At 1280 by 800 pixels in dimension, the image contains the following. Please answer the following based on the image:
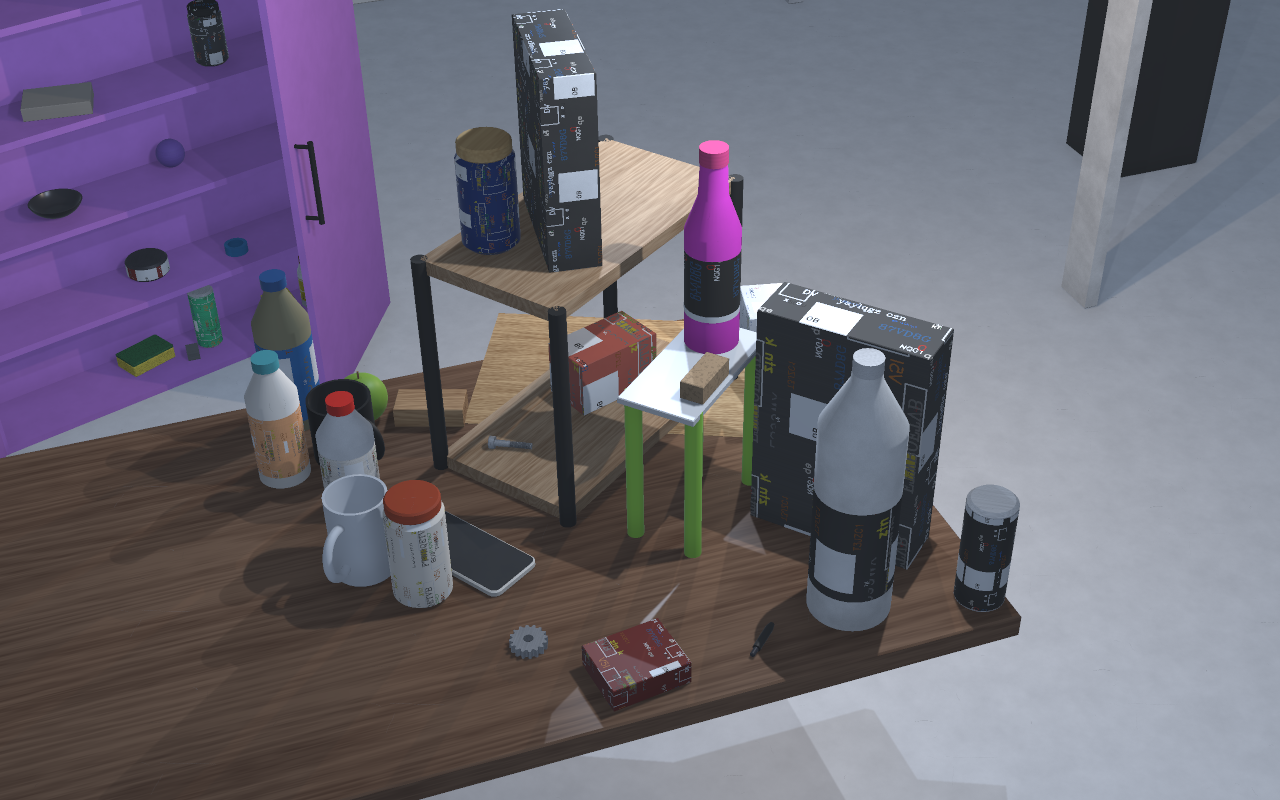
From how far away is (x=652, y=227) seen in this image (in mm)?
1752

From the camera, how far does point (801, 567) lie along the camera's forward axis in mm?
1716

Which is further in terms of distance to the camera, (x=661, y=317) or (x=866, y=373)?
(x=661, y=317)

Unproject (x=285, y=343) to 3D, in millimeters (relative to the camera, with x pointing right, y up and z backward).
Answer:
(-412, 66, -1850)

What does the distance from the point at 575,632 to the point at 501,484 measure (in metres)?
0.25

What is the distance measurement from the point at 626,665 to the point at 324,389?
1.793 feet

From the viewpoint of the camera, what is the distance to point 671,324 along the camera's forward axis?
2106mm

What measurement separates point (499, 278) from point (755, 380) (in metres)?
0.29

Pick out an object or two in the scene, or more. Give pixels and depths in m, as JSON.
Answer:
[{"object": "phone", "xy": [484, 558], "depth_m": 1.722}, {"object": "bottle", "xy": [276, 424], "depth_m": 1.785}]

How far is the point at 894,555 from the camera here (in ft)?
5.27

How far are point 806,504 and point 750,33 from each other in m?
3.25

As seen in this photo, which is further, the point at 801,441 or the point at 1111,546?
the point at 1111,546

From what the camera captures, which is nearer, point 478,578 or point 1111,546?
point 478,578

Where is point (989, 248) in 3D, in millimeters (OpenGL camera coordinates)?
(815, 353, -3710)

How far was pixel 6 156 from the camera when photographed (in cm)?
301.2

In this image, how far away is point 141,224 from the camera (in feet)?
10.69

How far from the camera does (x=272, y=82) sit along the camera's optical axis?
9.137ft

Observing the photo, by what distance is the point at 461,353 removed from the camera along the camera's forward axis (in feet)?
11.11
